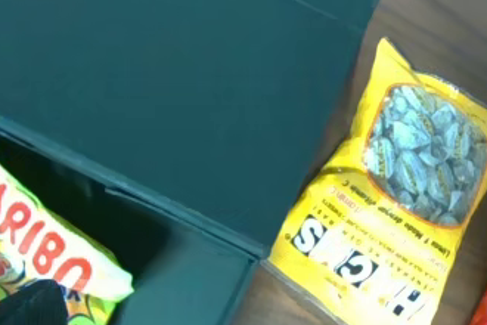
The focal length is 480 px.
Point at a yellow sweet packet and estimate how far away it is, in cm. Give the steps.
Location: (371, 237)
Edges: (334, 317), (455, 88)
Size in pixels = √((455 - 334)² + (317 - 88)²) = 259 px
Real size ≈ 16.3 cm
Depth = focal length × real size / size in pixels = 480 × 16.3 / 259 = 30.2 cm
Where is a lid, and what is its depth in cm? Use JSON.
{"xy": [151, 53], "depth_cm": 26.4}
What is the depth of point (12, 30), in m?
0.24
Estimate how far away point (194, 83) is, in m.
0.26
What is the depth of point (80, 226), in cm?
28.5
